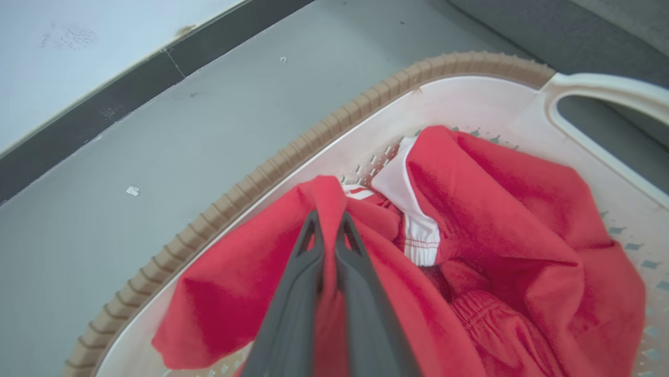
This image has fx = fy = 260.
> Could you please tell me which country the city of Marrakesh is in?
Morocco
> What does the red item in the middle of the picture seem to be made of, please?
It seems to be made of soft fabric.
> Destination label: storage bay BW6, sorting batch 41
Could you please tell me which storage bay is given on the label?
Storage bay BW6
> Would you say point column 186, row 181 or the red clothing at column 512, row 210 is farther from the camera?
Point column 186, row 181.
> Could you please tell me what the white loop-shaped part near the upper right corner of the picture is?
It is the handle of a white laundry-style basket.
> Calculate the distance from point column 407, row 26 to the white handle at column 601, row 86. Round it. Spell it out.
Thirty-one centimetres.
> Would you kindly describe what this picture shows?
A dark two-fingered gripper is pinching red clothing with white trim in a white basket with a tan ribbed rim, which rests on a grey floor.
